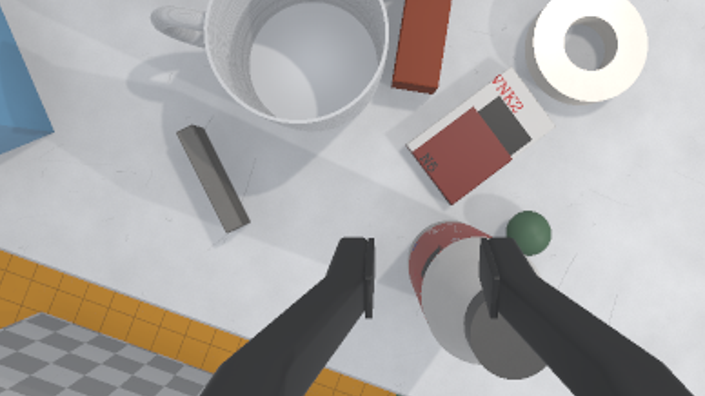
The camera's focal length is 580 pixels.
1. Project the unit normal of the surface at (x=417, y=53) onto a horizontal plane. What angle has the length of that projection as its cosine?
90°
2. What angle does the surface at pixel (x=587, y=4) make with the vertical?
90°
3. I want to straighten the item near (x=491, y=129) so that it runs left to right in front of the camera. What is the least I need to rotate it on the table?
37°
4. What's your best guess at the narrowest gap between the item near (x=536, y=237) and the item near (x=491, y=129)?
2.6 centimeters
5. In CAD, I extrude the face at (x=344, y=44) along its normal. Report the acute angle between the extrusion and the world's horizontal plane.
90°
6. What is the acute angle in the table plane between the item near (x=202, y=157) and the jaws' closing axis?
63°
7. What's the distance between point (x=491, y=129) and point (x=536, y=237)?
6.7 centimeters
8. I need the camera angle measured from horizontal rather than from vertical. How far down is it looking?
87°
